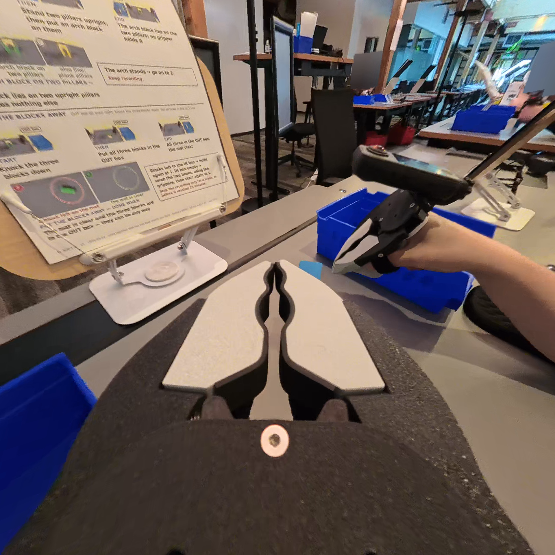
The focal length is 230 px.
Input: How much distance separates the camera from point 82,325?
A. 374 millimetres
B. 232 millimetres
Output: A.
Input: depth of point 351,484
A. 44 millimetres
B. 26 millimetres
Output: A.
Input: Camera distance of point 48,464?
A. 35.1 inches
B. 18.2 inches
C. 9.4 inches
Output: C.
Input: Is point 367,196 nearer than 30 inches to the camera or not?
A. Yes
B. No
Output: A.
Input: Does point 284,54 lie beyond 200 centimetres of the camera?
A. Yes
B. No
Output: B.
